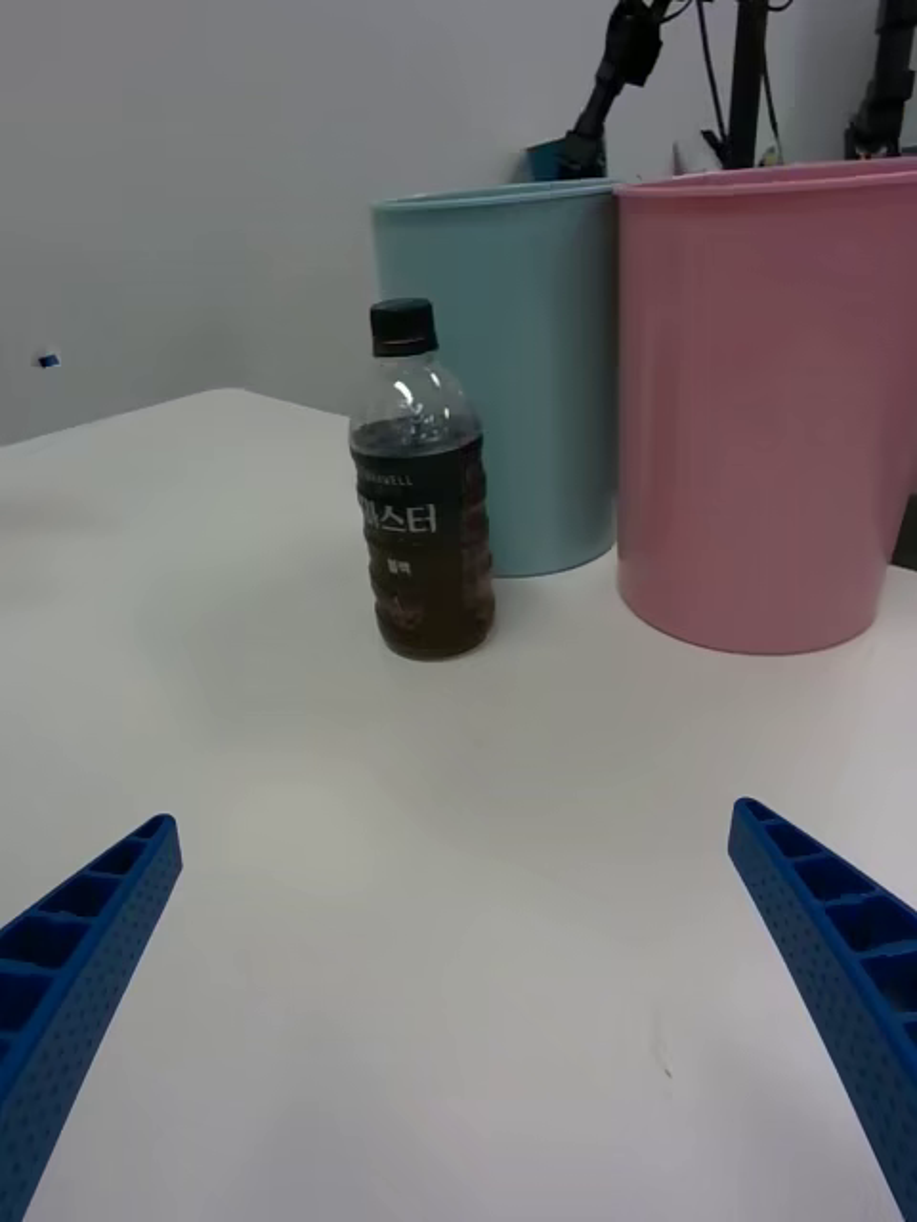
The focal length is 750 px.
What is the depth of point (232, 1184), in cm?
20.6
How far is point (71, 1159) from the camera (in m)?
0.214
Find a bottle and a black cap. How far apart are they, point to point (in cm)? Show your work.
Bottle: pixel (415, 447), depth ≈ 35.4 cm
Black cap: pixel (402, 325), depth ≈ 34.1 cm
Offset in the image plane ≈ 5.4 cm
Depth offset = 35.4 − 34.1 = 1.3 cm
Total distance = √(offset in the image plane² + depth offset²) = √(5.4² + 1.3²) = 5.6 cm
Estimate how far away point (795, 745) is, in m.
0.336
